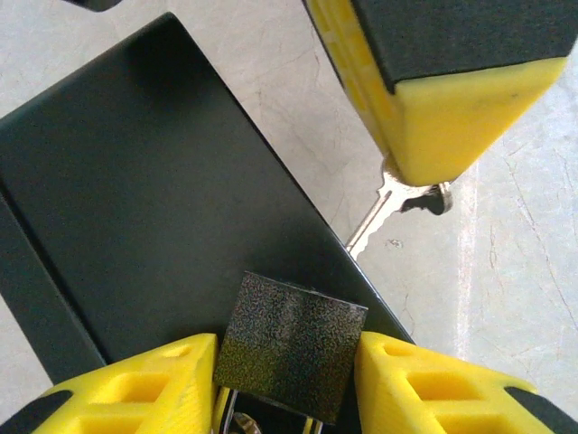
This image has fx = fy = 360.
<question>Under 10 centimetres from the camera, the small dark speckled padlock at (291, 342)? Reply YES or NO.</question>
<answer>YES.</answer>
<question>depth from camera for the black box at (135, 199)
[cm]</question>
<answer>It's roughly 10.0 centimetres from the lens.</answer>
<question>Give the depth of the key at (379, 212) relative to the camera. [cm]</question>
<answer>I'd estimate 10.3 centimetres.</answer>
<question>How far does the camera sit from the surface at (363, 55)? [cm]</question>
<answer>It's about 8.2 centimetres away.</answer>
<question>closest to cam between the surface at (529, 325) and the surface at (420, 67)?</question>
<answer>The surface at (420, 67) is in front.</answer>
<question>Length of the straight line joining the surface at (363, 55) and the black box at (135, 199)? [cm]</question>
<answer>That's roughly 7.1 centimetres.</answer>
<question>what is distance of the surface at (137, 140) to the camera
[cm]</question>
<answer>The depth is 10.2 centimetres.</answer>
